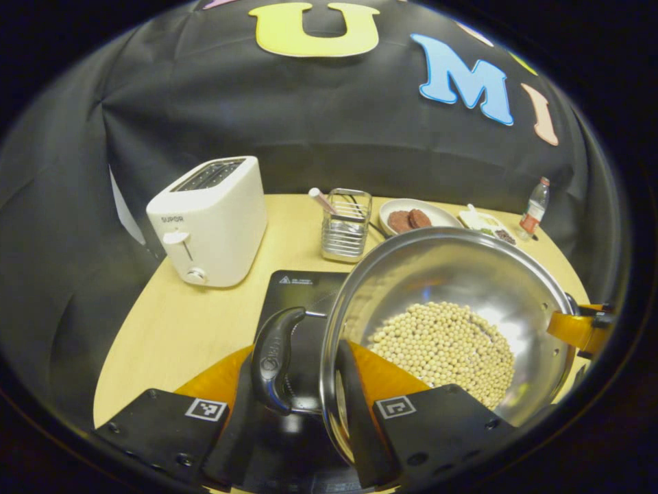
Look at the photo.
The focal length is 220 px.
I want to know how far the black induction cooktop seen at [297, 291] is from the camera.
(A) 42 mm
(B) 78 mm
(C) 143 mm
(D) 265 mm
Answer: D
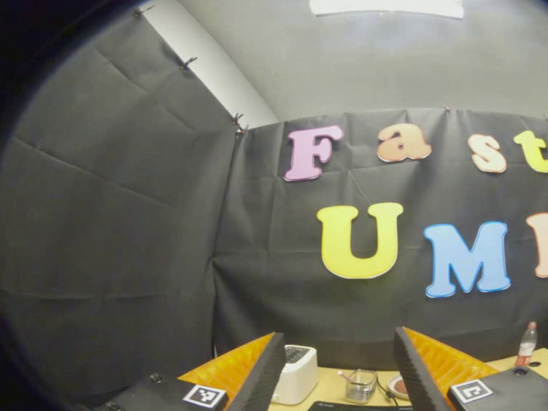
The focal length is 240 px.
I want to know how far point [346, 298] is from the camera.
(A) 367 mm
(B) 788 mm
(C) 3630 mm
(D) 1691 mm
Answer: B
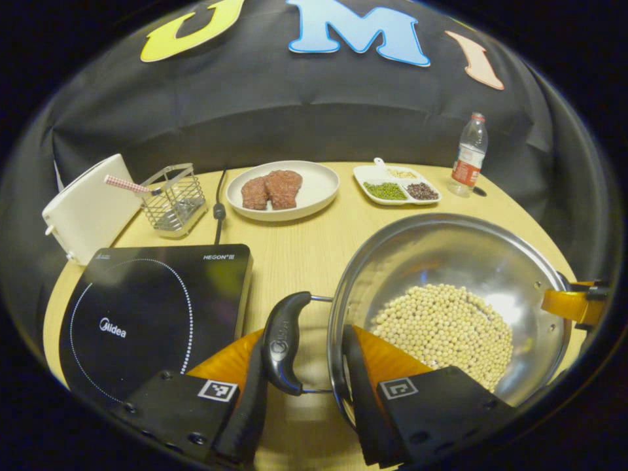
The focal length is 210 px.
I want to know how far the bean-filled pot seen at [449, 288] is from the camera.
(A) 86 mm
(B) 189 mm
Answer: B
